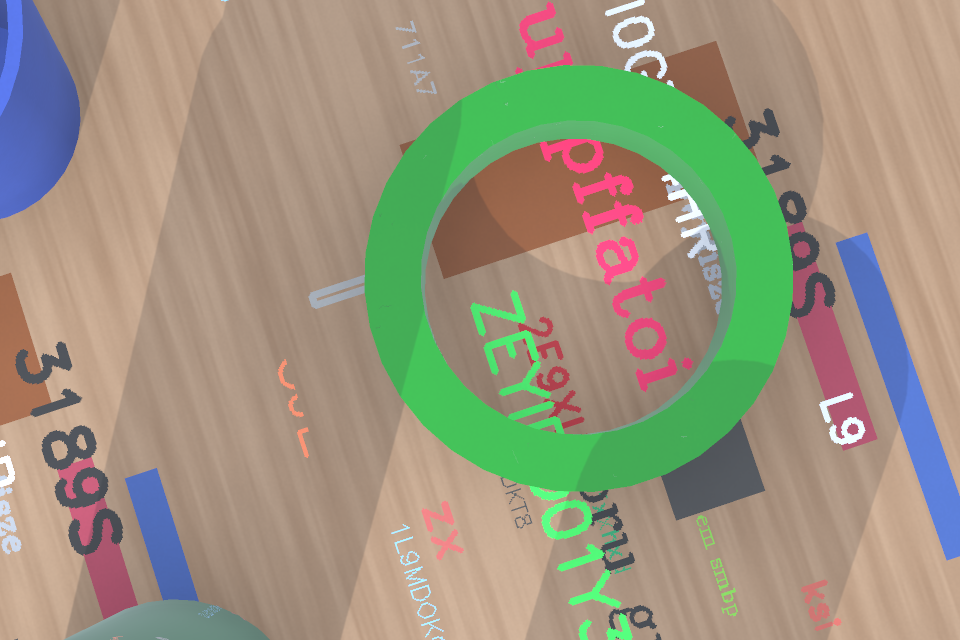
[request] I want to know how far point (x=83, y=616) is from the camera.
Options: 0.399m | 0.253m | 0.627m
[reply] 0.399m
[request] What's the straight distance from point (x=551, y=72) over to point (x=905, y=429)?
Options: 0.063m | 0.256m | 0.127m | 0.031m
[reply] 0.127m
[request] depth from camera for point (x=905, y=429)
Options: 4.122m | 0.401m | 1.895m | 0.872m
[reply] 0.401m
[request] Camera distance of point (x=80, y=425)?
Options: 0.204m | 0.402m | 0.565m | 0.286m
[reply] 0.402m
